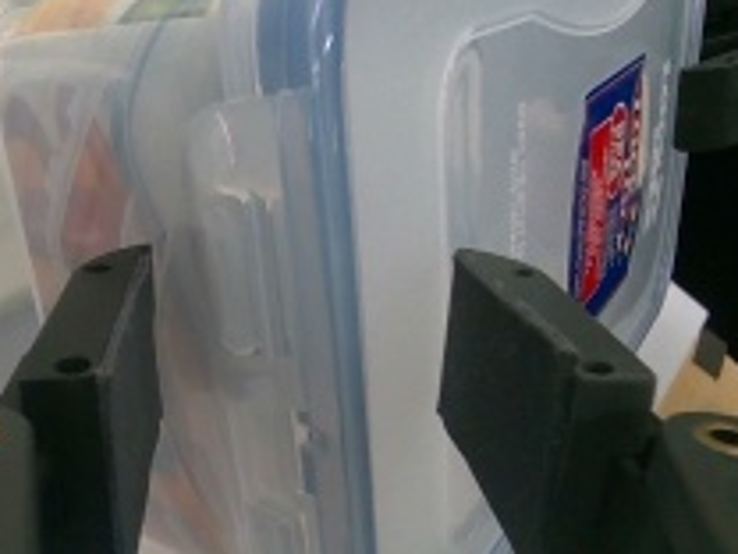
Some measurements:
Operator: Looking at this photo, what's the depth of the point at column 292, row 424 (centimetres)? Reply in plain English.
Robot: About 11.8 centimetres.
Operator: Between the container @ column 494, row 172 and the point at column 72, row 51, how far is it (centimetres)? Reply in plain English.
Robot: 9.0 centimetres or so.
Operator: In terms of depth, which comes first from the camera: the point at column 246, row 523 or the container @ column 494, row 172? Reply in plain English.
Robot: The point at column 246, row 523 is nearer the lens.
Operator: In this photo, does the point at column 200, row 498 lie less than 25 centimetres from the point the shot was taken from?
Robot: yes
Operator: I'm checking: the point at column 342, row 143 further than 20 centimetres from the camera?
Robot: no
